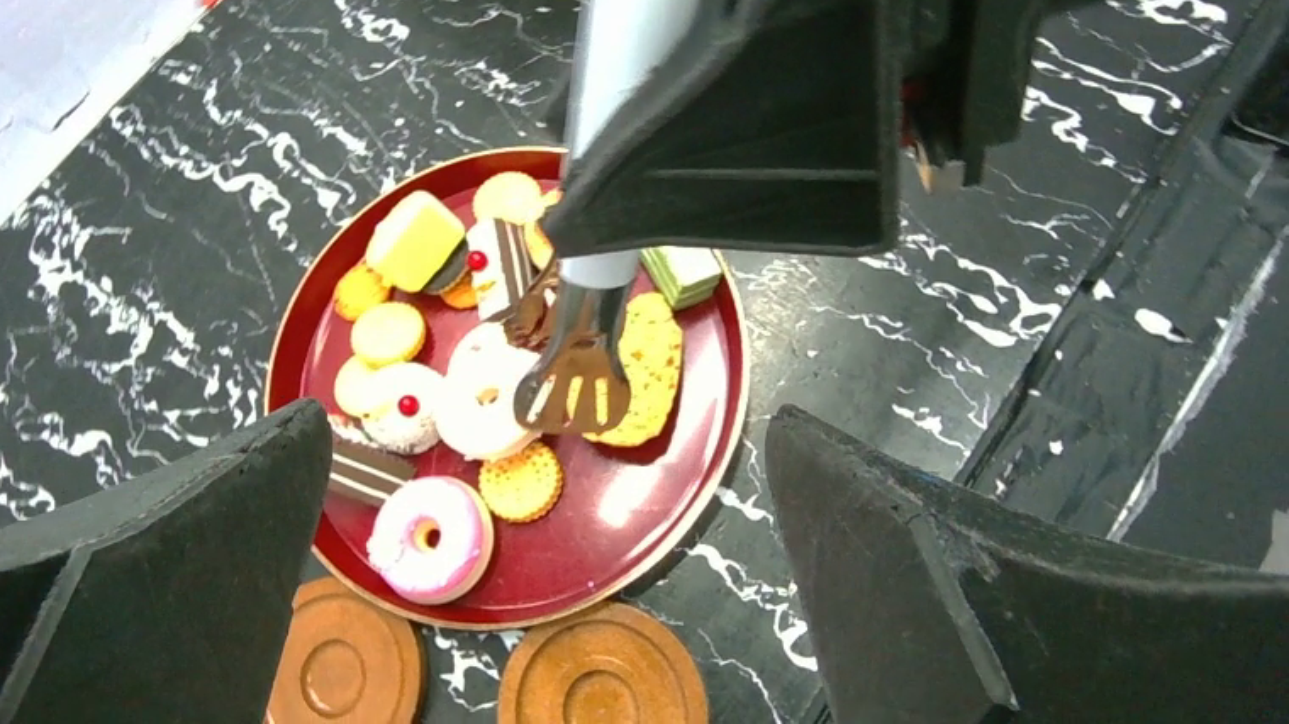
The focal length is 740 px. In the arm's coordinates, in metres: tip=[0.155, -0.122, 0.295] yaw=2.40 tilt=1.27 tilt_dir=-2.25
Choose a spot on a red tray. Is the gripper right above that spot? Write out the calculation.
Red tray: at (636, 495)
Going straight down, the gripper lands at: (648, 543)
Error right in the image ≈ -0.006 m
Error up in the image ≈ 0.027 m
Image right, in the arm's axes = (cos(yaw), sin(yaw)) = (cos(2.40), sin(2.40)) = (-0.737, 0.675)
Image up, in the arm's axes = (-sin(yaw), cos(yaw)) = (-0.675, -0.737)
Move = error right · image right + error up · image up = -0.006 · (-0.737, 0.675) + 0.027 · (-0.675, -0.737) = (-0.014, -0.024) m
Goal = tip + move = (0.155, -0.122) + (-0.014, -0.024) = (0.141, -0.146) m
Distance to move = √((-0.014)² + (-0.024)²) = 0.028 m
Lined up (within 0.02 m)? 0.028 ≥ 0.02, so no
